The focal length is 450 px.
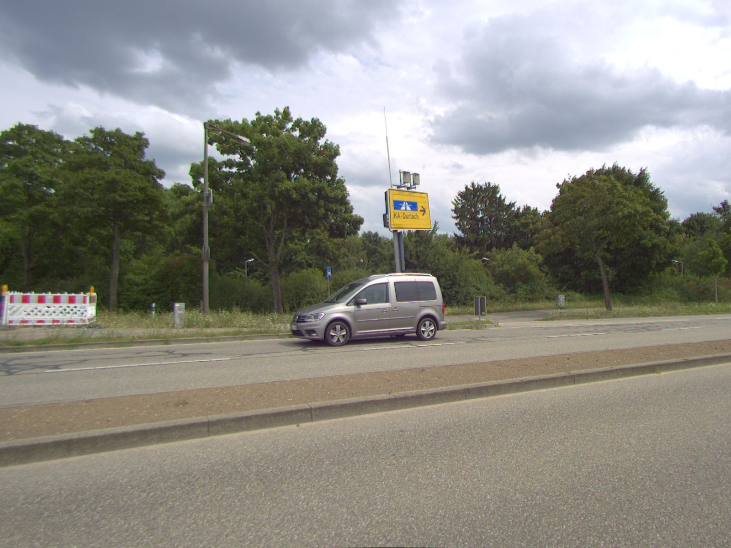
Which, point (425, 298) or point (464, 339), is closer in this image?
point (464, 339)

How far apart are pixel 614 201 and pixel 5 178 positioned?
1622 inches

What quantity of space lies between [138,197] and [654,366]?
32593mm

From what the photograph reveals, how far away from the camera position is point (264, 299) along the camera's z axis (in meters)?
29.4

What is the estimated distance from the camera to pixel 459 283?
1320 centimetres

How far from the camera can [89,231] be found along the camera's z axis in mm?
36652

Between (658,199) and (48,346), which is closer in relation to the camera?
(48,346)

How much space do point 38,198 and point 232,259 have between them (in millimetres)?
15122

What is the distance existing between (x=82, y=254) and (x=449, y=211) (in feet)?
147

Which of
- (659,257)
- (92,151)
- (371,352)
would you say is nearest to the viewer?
(371,352)

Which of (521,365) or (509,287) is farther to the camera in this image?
(509,287)

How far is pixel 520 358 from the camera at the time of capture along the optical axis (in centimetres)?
726

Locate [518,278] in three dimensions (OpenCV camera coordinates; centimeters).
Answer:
(1235, 39, 3548)

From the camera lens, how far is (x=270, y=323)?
14231mm

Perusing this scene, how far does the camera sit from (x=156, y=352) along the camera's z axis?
9955 mm

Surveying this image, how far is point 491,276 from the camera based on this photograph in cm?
3530

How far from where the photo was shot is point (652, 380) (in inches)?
252

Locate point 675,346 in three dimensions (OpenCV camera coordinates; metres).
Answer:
(6.18, 1.39, 8.54)

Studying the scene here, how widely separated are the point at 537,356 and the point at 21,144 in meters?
40.4

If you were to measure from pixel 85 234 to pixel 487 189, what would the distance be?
4857 cm

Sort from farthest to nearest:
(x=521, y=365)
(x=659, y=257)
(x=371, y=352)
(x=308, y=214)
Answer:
1. (x=659, y=257)
2. (x=308, y=214)
3. (x=371, y=352)
4. (x=521, y=365)

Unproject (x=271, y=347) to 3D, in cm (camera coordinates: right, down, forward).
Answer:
(-217, 163, 1057)

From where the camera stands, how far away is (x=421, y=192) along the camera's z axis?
1714cm
